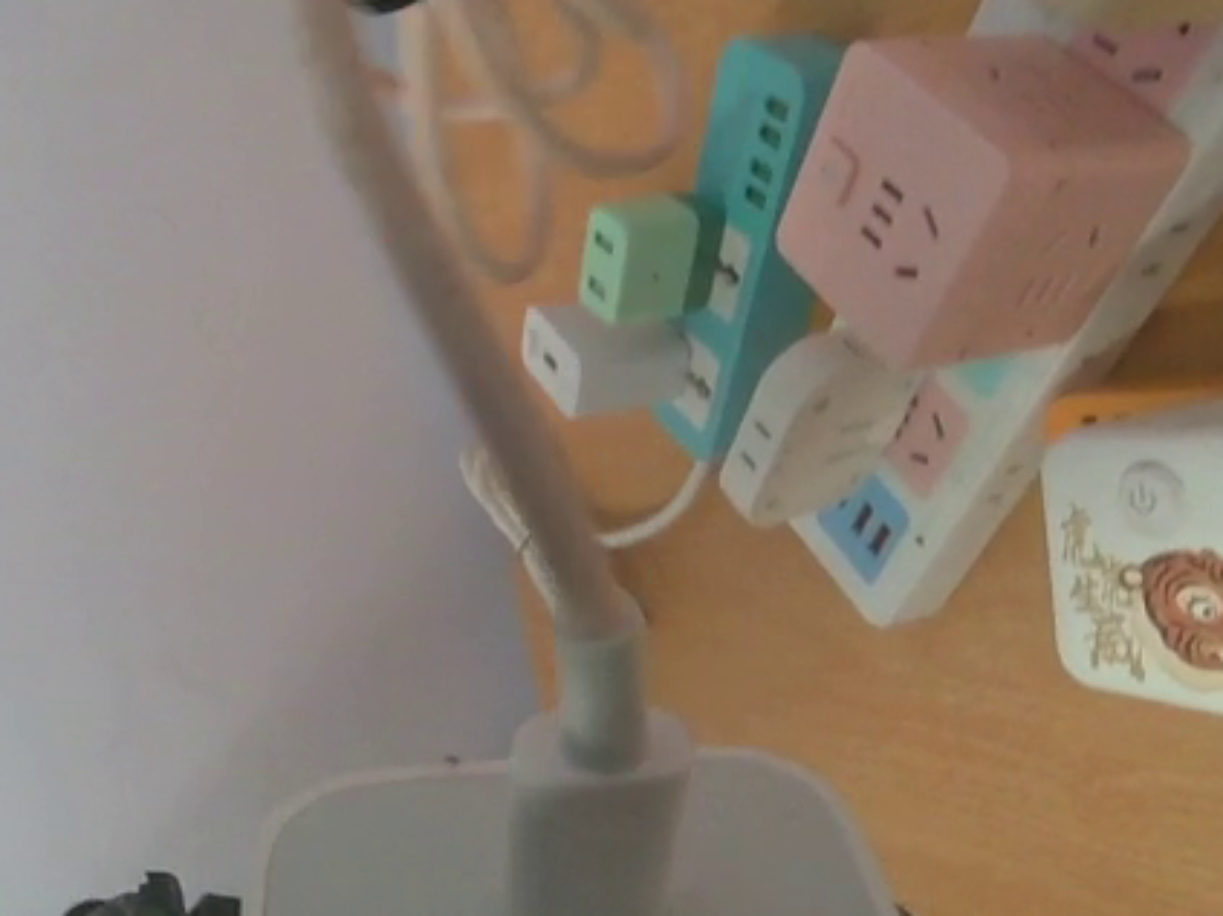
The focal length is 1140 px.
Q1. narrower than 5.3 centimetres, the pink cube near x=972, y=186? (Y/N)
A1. N

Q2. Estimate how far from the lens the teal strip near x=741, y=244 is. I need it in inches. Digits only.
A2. 16.2

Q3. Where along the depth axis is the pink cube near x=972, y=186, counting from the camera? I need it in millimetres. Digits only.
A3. 244

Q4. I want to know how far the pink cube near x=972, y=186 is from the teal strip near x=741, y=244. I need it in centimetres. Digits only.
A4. 17.1

